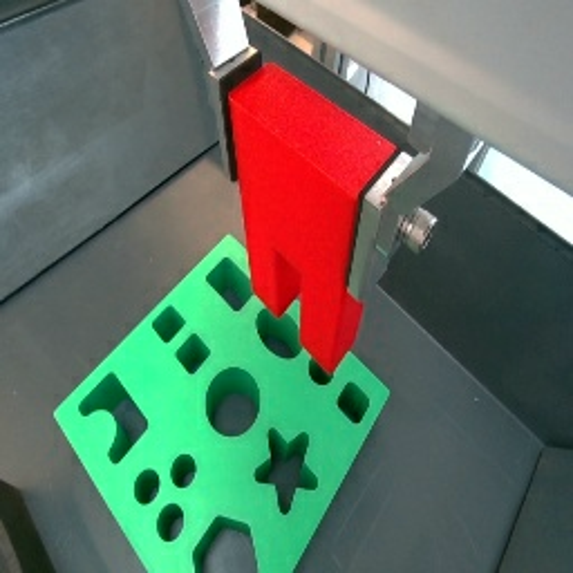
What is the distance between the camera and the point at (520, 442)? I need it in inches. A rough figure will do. around 15 inches
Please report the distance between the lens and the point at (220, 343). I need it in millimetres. around 365 millimetres
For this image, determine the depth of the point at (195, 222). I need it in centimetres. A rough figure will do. around 50 centimetres
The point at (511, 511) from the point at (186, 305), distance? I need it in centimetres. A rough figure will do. around 37 centimetres
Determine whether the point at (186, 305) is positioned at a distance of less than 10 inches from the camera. nope
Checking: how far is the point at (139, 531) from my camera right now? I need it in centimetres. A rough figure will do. around 29 centimetres
